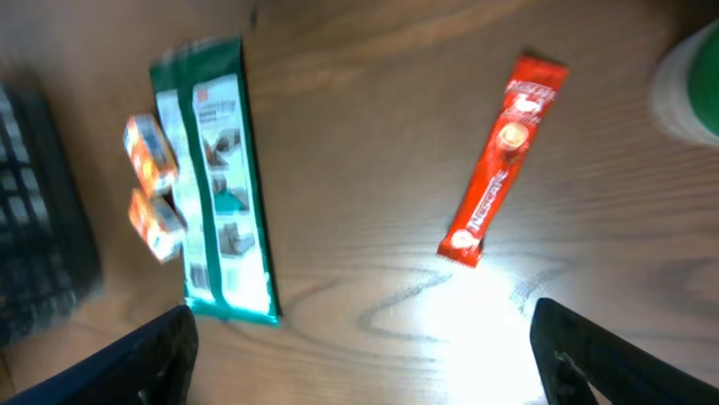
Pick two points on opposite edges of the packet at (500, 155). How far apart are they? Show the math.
Real size ≈ 15.9 cm
Edge pixels: (451, 258), (545, 61)
Size in pixels = sqrt((545 - 451)^2 + (258 - 61)^2) = 218 px
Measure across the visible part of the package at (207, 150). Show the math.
Real size ≈ 30.1 cm
Edge pixels: (193, 44), (231, 317)
Size in pixels = sqrt((231 - 193)^2 + (317 - 44)^2) = 276 px
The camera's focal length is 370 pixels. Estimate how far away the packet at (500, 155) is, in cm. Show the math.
Depth = focal length * real size / size in pixels = 370 * 15.9 / 218 = 27.0 cm
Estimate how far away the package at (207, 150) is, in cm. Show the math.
Depth = focal length * real size / size in pixels = 370 * 30.1 / 276 = 40.4 cm
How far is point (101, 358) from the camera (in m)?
0.065
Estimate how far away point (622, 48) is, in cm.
22.6
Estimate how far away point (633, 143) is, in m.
0.232
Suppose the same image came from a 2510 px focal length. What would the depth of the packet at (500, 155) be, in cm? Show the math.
Depth = focal length * real size / size in pixels = 2510 * 15.9 / 218 = 183.1 cm
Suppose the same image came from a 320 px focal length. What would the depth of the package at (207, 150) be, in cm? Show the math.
Depth = focal length * real size / size in pixels = 320 * 30.1 / 276 = 34.9 cm
